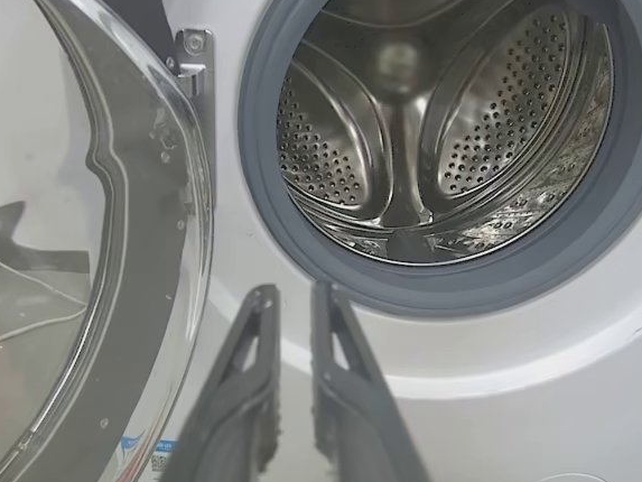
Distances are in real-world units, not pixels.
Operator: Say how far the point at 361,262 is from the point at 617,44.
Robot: about 271 millimeters
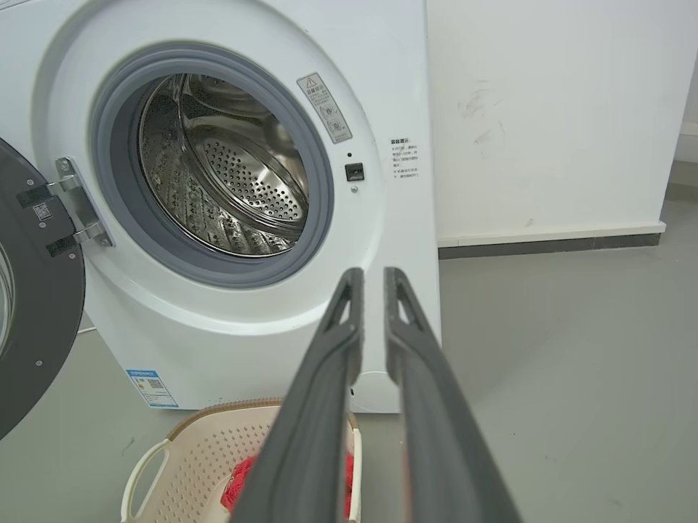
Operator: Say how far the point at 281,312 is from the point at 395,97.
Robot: about 375 millimeters
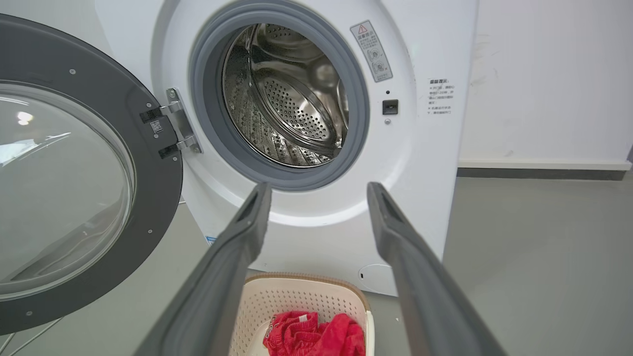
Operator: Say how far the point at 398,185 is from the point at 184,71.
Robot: about 443 millimeters
